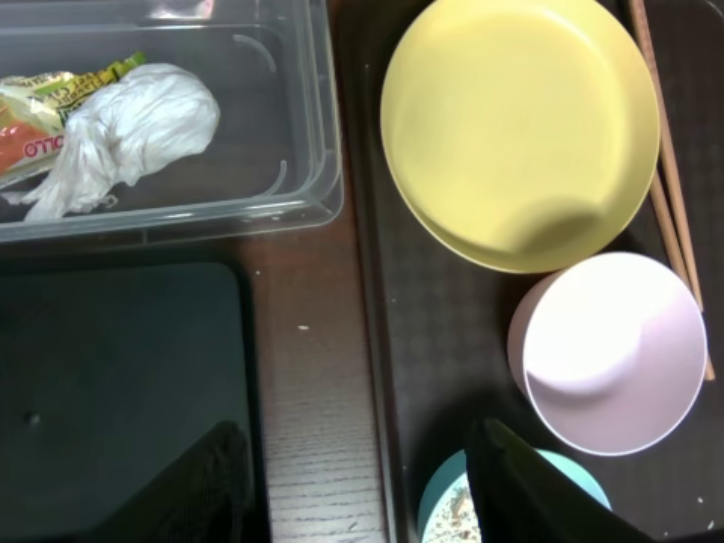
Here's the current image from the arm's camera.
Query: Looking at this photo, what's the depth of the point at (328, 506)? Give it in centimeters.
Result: 30.8
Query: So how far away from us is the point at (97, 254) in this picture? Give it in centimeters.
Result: 27.7
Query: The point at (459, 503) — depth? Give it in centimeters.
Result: 30.3
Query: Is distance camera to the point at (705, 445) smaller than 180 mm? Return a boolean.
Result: false
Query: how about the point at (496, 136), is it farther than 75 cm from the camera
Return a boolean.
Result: false
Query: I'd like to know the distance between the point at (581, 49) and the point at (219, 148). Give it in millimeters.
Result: 242
